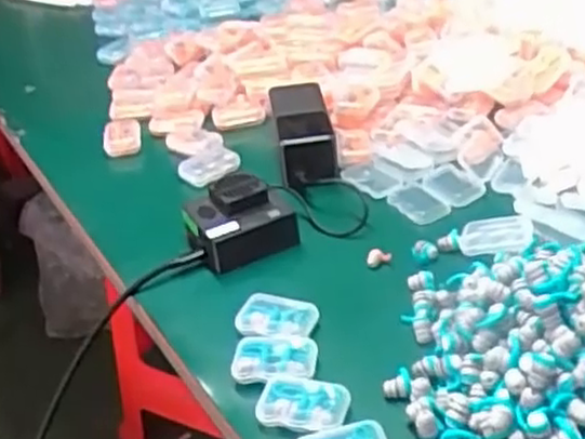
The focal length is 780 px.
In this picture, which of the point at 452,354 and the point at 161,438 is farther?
the point at 161,438

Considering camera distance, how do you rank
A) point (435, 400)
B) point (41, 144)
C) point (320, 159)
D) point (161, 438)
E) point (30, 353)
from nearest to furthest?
point (435, 400), point (320, 159), point (41, 144), point (161, 438), point (30, 353)

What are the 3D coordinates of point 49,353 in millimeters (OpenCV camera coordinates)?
(-636, 350, 2073)

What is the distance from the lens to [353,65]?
0.885 metres

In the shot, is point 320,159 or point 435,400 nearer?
point 435,400

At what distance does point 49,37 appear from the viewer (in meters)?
1.261

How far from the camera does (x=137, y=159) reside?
83.8 centimetres

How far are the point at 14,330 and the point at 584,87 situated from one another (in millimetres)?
1780

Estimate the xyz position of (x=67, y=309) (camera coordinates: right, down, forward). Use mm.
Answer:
(-525, 212, 1851)

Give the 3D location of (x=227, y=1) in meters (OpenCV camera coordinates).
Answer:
(-0.093, -0.316, 1.143)

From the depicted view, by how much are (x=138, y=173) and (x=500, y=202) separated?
14.57 inches

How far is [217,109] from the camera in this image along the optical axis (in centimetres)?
85.8

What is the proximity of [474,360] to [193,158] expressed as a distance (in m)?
0.391

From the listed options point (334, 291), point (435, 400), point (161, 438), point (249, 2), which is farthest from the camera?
point (161, 438)

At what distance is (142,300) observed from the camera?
61.8 centimetres

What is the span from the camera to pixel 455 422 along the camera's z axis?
455 millimetres

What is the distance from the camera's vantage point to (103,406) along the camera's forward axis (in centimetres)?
147.0

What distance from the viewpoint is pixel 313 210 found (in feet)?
2.321

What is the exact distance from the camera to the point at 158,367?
4.606ft

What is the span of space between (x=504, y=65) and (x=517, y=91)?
0.119 ft

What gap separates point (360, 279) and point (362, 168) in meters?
0.150

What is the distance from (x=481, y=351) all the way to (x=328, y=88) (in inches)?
16.46

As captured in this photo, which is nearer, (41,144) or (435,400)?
(435,400)
